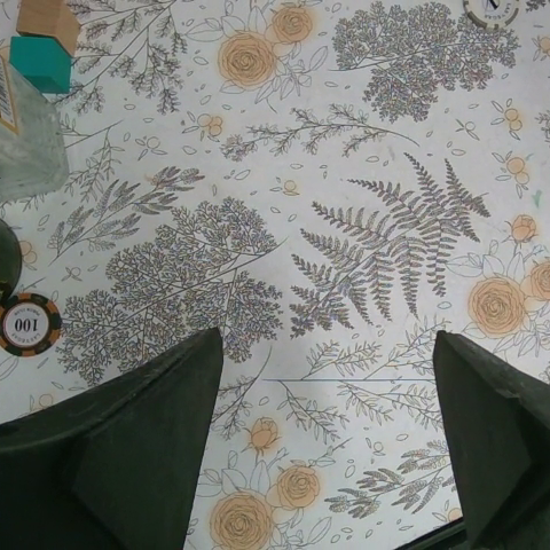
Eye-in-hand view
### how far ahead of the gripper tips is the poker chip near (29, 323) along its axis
9.3 cm.

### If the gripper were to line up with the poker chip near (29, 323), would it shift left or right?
Left.

